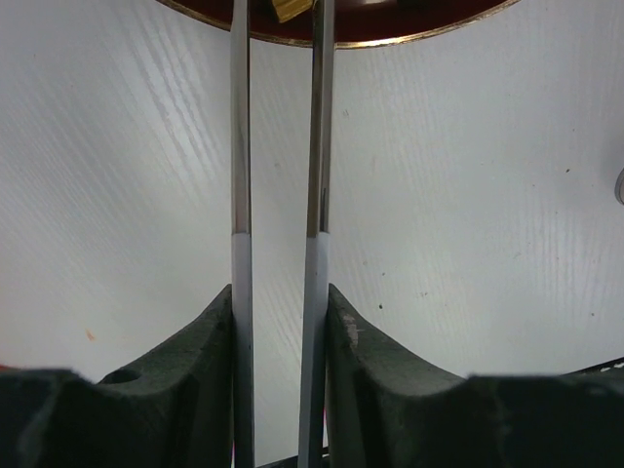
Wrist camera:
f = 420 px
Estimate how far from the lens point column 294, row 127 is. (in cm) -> Around 21.2 cm
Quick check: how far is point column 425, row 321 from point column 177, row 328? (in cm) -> Around 17.1 cm
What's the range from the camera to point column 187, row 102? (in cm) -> Around 19.6 cm
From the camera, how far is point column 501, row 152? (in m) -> Around 0.239 m
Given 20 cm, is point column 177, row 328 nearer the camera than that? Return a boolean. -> False
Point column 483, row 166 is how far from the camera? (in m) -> Around 0.241 m
